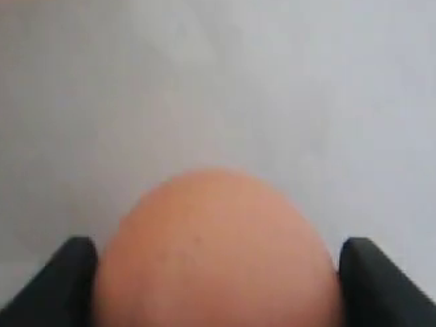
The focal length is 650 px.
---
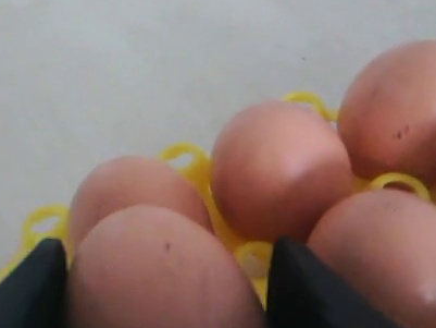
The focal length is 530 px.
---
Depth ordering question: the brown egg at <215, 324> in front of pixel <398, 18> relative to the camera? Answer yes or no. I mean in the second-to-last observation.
Yes.
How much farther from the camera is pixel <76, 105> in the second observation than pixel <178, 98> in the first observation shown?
0.14 m.
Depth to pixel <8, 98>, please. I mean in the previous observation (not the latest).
0.13 m.
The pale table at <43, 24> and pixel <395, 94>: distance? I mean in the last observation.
0.25 m.
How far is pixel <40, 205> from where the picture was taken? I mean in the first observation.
0.14 m.
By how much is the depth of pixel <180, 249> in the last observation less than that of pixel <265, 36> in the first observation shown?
0.05 m.
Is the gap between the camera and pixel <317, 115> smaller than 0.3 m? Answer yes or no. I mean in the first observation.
Yes.
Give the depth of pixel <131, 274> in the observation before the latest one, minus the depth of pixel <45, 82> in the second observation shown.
-0.19 m.
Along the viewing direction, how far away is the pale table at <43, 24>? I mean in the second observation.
0.34 m.
